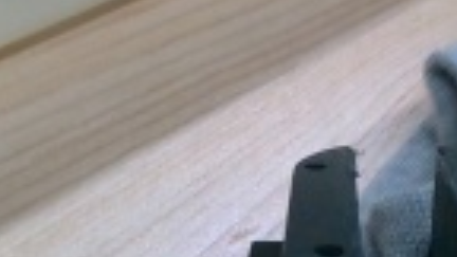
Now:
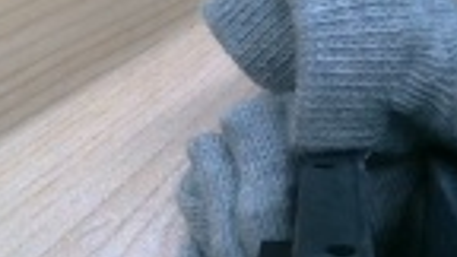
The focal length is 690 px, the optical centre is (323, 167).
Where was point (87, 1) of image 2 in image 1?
[225, 24]
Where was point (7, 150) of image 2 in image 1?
[163, 155]
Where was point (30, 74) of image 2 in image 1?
[178, 87]
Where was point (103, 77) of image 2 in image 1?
[245, 95]
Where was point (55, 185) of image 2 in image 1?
[209, 190]
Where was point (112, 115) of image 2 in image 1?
[256, 131]
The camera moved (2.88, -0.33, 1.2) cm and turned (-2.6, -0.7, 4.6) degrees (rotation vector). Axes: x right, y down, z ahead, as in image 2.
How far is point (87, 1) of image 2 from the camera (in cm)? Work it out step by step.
Match in image 1: (225, 24)
Lens distortion: small
Without the rotation = (225, 24) rotated by (2.6, 0.7, -4.6) degrees = (220, -1)
Parallax in x = 220 - 87 = 133 px
Pixels from centre = 220 - 323 = -103 px
Depth = (focal length * move right - pixels from centre * move ahead) / parallax = (690 * 2.88 - (-103) * 1.2) / 133 = (1987.2 - (-123.6)) / 133 = 2110.8 / 133 = 15.9 cm
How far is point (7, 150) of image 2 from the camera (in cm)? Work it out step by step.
Match in image 1: (163, 155)
Lens distortion: small
Without the rotation = (163, 155) rotated by (2.6, 0.7, -4.6) degrees = (170, 136)
Parallax in x = 170 - 7 = 163 px
Pixels from centre = 170 - 323 = -153 px
Depth = (focal length * move right - pixels from centre * move ahead) / parallax = (690 * 2.88 - (-153) * 1.2) / 163 = (1987.2 - (-183.6)) / 163 = 2170.8 / 163 = 13.3 cm
